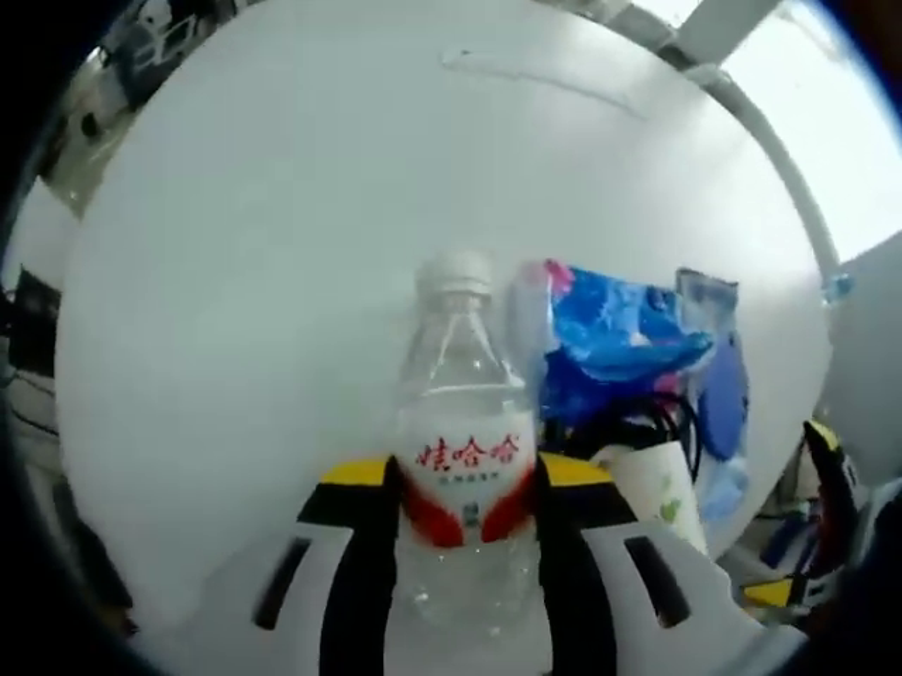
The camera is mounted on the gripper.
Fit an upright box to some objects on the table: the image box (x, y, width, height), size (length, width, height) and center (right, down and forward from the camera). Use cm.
- blue plastic package: [540, 261, 175, 164], [12.0, 8.5, 4.2], [9.8, -0.1, 15.0] cm

